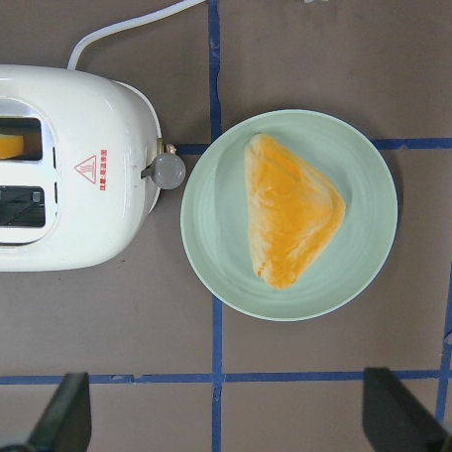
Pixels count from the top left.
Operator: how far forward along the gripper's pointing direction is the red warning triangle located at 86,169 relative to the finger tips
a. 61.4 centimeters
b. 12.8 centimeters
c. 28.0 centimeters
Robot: b
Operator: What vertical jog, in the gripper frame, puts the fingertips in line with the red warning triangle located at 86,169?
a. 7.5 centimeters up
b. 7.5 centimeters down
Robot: a
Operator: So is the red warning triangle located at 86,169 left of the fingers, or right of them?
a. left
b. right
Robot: a
